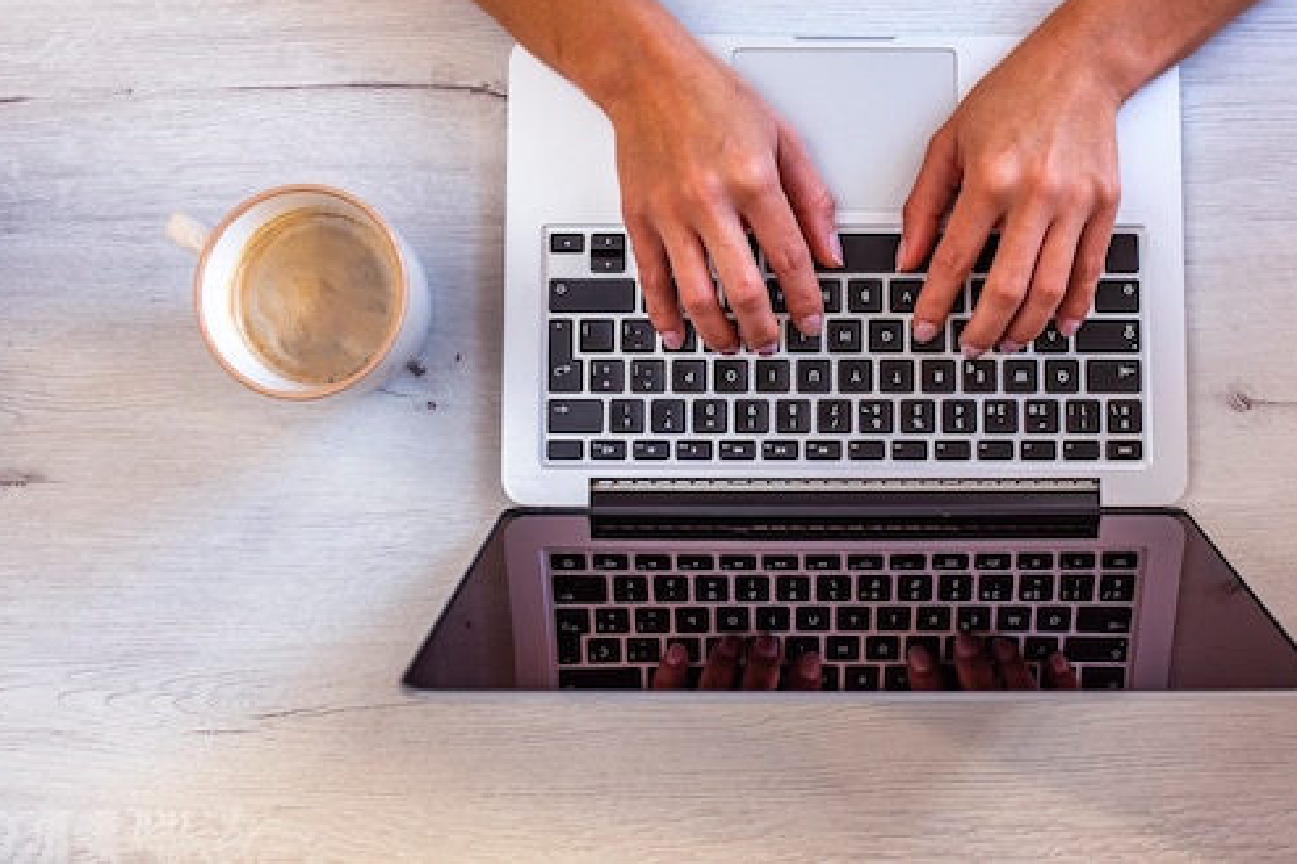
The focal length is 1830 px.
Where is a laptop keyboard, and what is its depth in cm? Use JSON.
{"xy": [833, 376], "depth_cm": 84.3}
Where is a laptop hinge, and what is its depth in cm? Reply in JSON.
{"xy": [844, 510], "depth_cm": 83.6}
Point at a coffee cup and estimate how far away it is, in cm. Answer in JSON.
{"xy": [305, 292], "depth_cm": 84.5}
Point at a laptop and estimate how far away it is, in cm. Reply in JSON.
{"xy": [841, 432], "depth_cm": 84.0}
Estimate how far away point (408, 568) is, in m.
0.858
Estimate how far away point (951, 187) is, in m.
0.853
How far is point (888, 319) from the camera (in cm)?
84.6
